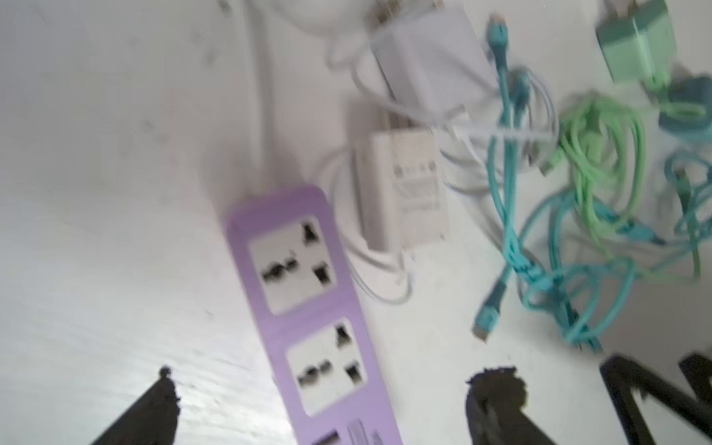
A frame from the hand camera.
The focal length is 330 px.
Can you tell how much farther the camera is from point (528,404) than from point (9,362)? No need to be exact.
135 mm
How much distance separates the camera from the purple power strip at (314,339)? No need to be exact.
158 mm
Depth comparison between point (471,1) and the green charger at (636,41): which is farther?
the green charger at (636,41)
Kindly provide the distance between point (522,308) and the purple power strip at (314,339). No need to be exact.
170 mm
the depth at point (700,299)? No need to be exact.
354 mm
What's the depth of point (522,308) in this frame? No need to be exact.
258 mm
